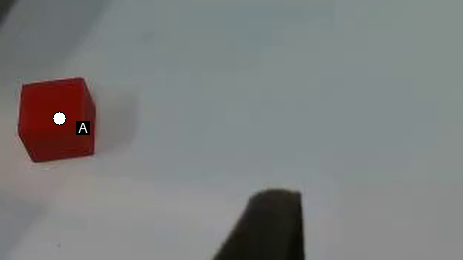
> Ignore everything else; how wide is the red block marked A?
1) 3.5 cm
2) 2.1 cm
1)
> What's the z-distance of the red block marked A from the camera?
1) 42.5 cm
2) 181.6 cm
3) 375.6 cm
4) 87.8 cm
1)
